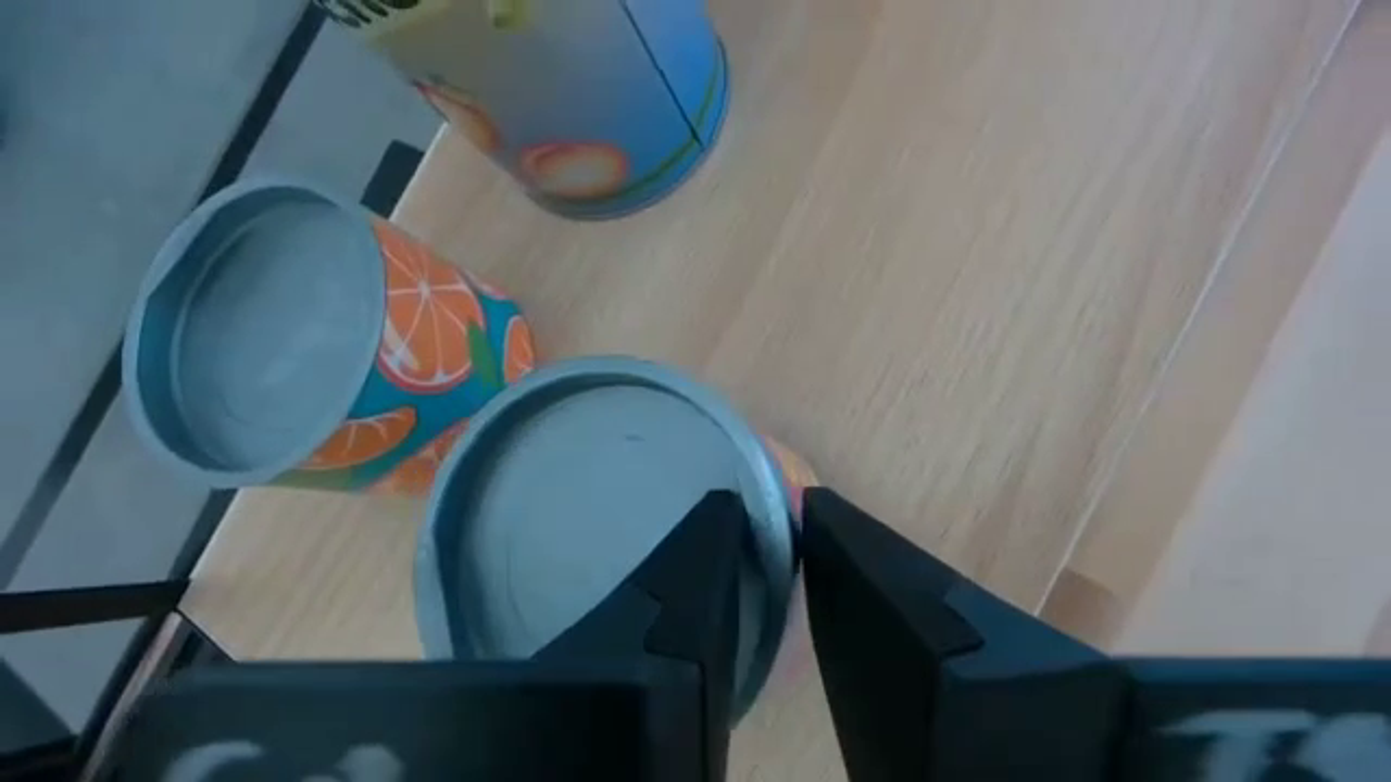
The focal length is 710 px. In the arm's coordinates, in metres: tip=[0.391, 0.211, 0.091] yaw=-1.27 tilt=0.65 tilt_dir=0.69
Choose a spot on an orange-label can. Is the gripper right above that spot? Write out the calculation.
Orange-label can: at (285, 350)
Going straight down, the gripper lands at: (767, 520)
Error right in the picture ≈ -0.086 m
Error up in the picture ≈ 0.031 m
Picture right, in the arm's axes = (cos(yaw), sin(yaw)) = (cos(-1.27), sin(-1.27)) = (0.296, -0.955)
Picture up, in the arm's axes = (-sin(yaw), cos(yaw)) = (0.955, 0.296)
Move = error right · picture right + error up · picture up = -0.086 · (0.296, -0.955) + 0.031 · (0.955, 0.296) = (0.004, 0.091) m
New position = tip + move = (0.391, 0.211) + (0.004, 0.091) = (0.395, 0.302) m
Length of the move = √(0.004² + 0.091²) = 0.091 m
Lined up (within 0.02 m)? 0.091 ≥ 0.02, so no
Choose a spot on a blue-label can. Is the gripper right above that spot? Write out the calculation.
Blue-label can: at (598, 98)
Going straight down, the gripper lands at: (767, 520)
Error right in the picture ≈ -0.030 m
Error up in the picture ≈ 0.079 m
Picture right, in the arm's axes = (cos(yaw), sin(yaw)) = (cos(-1.27), sin(-1.27)) = (0.296, -0.955)
Picture up, in the arm's axes = (-sin(yaw), cos(yaw)) = (0.955, 0.296)
Move = error right · picture right + error up · picture up = -0.030 · (0.296, -0.955) + 0.079 · (0.955, 0.296) = (0.067, 0.052) m
New position = tip + move = (0.391, 0.211) + (0.067, 0.052) = (0.458, 0.263) m
Length of the move = √(0.067² + 0.052²) = 0.085 m
Lined up (within 0.02 m)? 0.085 ≥ 0.02, so no
